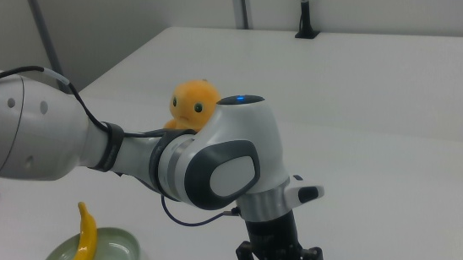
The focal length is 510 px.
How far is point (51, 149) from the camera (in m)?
0.517
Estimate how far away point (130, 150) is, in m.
0.707
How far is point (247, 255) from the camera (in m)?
0.825
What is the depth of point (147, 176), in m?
0.725
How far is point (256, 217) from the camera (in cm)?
73.5
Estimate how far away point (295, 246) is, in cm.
76.9
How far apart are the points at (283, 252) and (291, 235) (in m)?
0.035
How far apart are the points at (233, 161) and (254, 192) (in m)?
0.084
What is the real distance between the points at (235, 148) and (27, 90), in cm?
26.5
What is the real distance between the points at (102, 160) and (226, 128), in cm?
17.0
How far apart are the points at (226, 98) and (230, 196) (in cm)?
14.0
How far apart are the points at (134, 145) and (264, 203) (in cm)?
19.8
